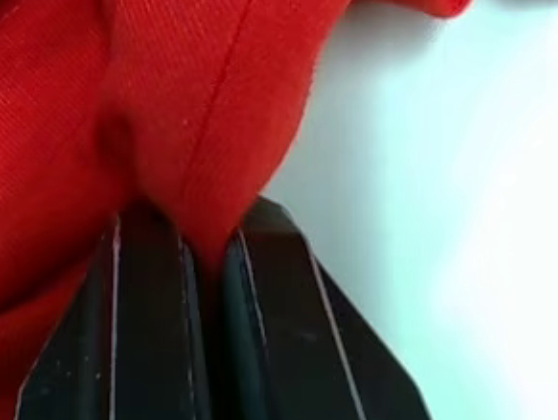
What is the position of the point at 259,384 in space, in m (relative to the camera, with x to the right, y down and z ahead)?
(-0.002, 0.014, 0.064)

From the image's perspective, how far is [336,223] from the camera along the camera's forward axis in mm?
107

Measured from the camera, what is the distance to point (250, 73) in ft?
0.24

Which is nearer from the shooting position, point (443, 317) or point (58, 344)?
point (58, 344)

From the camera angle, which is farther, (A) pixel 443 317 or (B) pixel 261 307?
(A) pixel 443 317

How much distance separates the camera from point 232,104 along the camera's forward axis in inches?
2.95

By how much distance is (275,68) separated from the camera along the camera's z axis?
0.07 metres

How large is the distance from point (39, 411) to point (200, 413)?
0.01m

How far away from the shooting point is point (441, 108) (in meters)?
0.11

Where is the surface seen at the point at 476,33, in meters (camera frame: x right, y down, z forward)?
(0.028, -0.026, 0.113)

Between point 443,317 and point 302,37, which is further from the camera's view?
point 443,317

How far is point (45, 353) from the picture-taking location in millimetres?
66

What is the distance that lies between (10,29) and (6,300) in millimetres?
36

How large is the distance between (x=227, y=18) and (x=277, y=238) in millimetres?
22

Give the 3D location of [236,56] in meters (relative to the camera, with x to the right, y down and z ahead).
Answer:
(-0.004, -0.015, 0.074)

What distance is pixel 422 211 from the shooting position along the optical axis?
0.356ft

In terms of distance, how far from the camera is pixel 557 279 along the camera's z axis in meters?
0.11

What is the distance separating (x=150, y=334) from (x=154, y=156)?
0.02 m

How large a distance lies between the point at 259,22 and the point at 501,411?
0.06 m

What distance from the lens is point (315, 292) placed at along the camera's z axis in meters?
0.07
